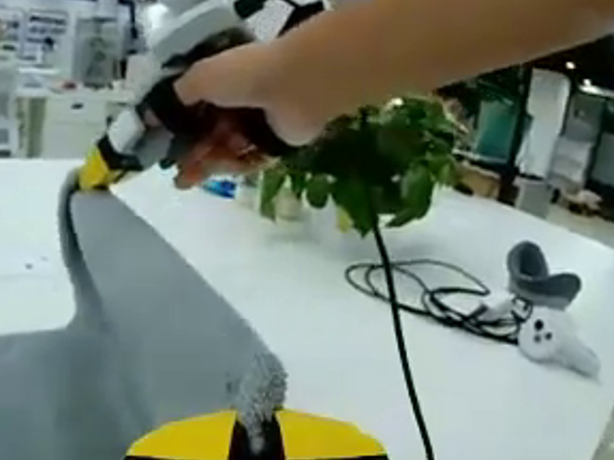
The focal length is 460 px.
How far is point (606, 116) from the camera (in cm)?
489.0
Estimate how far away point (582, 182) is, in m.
5.21
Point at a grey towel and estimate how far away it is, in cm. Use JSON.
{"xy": [24, 422], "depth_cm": 28.3}
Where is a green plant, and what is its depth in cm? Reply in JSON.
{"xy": [381, 161], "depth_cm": 72.7}
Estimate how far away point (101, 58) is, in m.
3.44
